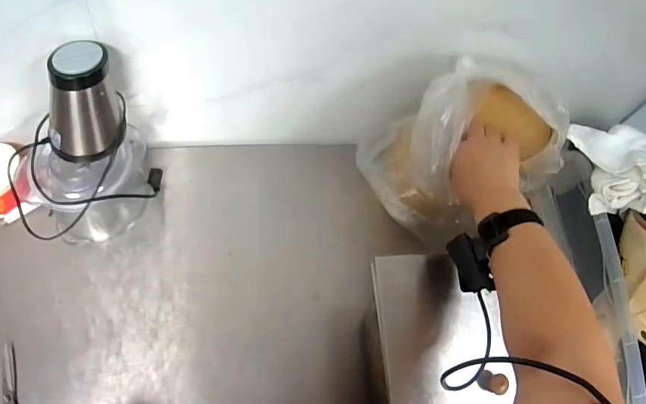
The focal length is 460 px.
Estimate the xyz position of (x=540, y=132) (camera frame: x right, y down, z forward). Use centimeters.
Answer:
(28.5, -9.9, 55.6)

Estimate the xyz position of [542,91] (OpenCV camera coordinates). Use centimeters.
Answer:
(27.7, -14.6, 52.8)

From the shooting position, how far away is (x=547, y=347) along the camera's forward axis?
0.33 metres

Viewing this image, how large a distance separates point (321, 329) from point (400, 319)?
0.524 ft

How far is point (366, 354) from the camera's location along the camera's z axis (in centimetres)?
64.3

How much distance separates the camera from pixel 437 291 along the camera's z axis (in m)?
0.58

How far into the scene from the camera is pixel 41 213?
1.982ft

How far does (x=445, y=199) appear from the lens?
1.955 ft

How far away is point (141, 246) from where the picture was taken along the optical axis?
637mm

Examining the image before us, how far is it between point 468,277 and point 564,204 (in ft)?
0.86

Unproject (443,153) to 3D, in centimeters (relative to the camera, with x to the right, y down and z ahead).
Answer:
(14.6, -6.1, 54.9)

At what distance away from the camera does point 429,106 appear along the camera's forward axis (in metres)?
0.55

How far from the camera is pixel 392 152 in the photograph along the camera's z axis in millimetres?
634

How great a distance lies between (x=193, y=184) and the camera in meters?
0.68
